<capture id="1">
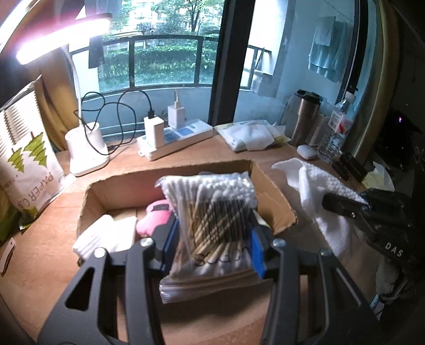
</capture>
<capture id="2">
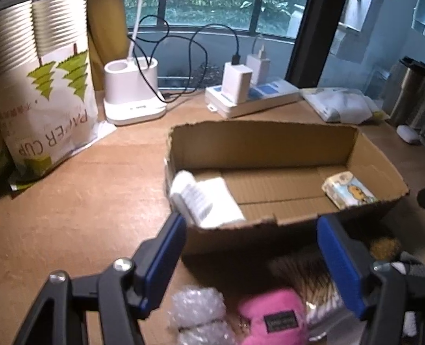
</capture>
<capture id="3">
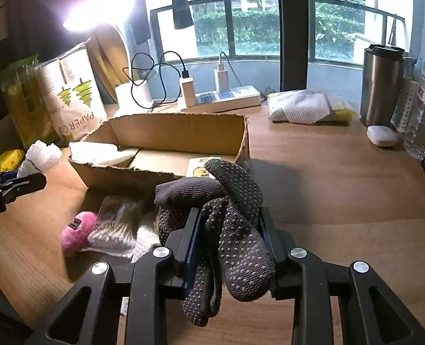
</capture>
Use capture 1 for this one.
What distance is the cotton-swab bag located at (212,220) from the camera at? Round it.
About 0.10 metres.
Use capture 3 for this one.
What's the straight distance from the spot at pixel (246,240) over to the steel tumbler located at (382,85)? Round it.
About 0.39 metres.
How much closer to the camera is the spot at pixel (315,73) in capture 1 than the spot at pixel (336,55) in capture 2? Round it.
0.44 metres.
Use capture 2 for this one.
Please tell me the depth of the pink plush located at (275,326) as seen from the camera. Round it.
About 0.15 metres.
